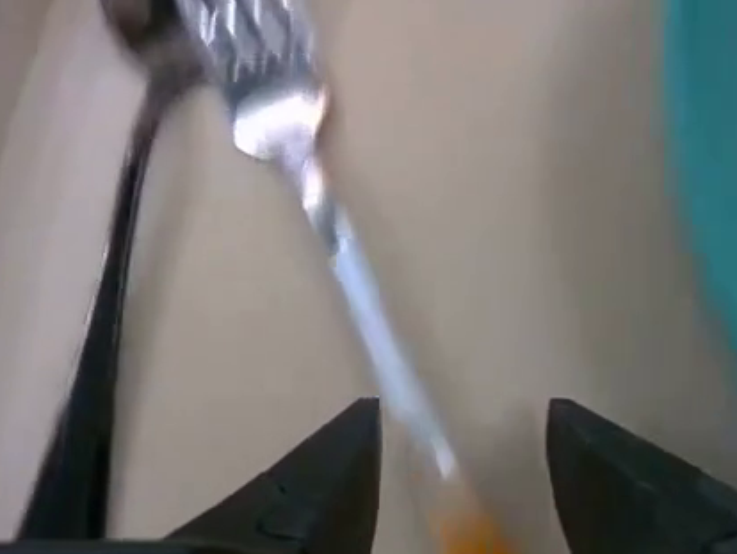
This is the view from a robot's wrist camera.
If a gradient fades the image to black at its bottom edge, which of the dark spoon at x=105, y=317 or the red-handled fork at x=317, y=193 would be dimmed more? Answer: the dark spoon
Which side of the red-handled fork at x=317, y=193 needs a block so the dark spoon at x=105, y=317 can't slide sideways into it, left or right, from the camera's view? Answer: left
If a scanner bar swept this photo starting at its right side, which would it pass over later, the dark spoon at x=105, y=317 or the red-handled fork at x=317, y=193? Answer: the dark spoon
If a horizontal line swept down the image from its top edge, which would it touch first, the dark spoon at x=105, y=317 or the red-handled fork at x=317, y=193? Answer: the red-handled fork
